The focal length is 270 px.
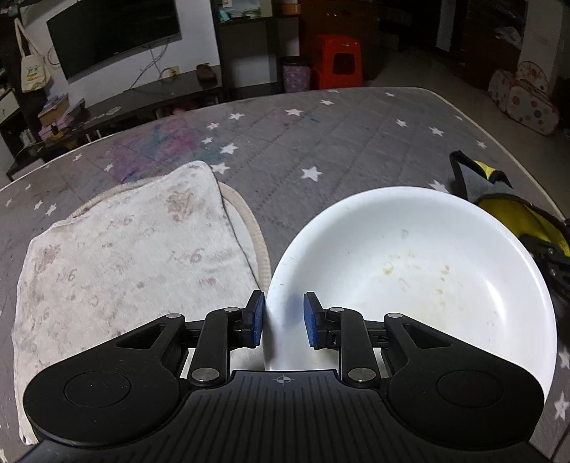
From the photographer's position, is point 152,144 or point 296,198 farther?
point 152,144

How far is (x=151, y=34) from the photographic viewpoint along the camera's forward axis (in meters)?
1.378

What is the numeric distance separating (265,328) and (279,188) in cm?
17.1

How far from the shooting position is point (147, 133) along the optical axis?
379 mm

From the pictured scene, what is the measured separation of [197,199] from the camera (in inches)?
10.48

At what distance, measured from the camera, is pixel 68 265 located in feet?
0.734

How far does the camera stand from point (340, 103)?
1.297ft

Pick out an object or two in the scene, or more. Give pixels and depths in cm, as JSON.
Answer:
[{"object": "white bowl", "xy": [410, 271], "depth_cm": 18.1}, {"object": "worn whitish towel", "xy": [121, 256], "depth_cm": 22.9}]

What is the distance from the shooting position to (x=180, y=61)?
1.644m

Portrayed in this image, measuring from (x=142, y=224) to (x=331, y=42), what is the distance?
1904mm

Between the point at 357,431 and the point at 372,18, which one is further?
the point at 372,18

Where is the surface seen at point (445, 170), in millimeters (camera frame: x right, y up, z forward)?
(205, 81, 285)

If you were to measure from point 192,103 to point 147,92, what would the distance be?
0.464 meters

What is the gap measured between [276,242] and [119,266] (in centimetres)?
15.4

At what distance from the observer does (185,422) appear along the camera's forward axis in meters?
0.043

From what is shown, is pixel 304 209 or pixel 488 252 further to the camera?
pixel 304 209

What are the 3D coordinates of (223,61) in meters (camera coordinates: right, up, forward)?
(-0.404, 1.162, 1.484)

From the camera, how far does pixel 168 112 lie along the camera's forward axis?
1.479m
